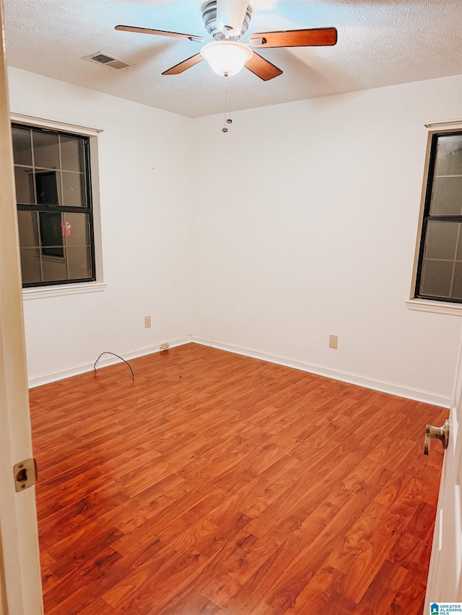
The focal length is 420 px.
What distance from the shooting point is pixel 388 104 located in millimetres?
3494

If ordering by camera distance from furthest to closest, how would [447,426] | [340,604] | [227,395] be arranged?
[227,395], [340,604], [447,426]

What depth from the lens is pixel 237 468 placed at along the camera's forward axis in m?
2.57

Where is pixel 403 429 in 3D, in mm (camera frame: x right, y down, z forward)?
(1269, 895, 3096)

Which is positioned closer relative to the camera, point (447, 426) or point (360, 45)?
point (447, 426)

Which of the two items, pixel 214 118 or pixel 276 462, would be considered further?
pixel 214 118

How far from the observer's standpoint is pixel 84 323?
13.3 feet

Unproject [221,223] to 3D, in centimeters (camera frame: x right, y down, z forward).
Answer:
(-11, -94, 475)

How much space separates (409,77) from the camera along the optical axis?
323 centimetres

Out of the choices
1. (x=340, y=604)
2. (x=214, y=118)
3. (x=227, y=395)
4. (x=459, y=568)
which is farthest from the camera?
(x=214, y=118)

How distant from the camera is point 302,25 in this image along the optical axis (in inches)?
98.0

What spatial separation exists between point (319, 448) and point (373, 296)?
1.57m

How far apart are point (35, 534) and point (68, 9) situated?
2.59 m

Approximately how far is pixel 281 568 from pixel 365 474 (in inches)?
36.3

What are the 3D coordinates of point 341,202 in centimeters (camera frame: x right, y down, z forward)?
(101, -96, 386)

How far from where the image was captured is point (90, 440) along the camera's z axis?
2865 millimetres

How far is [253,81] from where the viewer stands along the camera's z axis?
3428 mm

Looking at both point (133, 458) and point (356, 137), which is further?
point (356, 137)

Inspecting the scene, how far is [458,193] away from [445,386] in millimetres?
1569

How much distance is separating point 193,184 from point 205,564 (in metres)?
4.03

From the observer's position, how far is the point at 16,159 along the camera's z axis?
140 inches

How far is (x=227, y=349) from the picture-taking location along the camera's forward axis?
491cm

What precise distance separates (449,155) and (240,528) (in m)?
3.16
